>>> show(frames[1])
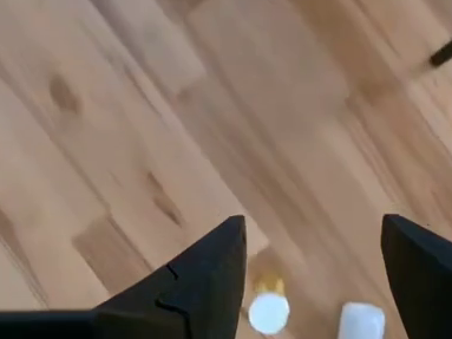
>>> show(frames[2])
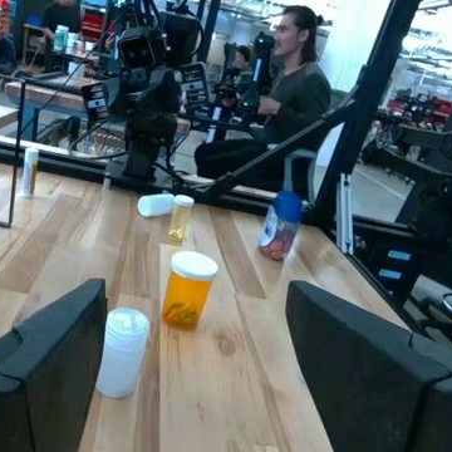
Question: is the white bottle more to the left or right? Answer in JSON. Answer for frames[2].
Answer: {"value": "left"}

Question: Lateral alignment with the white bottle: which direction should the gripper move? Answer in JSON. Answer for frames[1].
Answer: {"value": "right"}

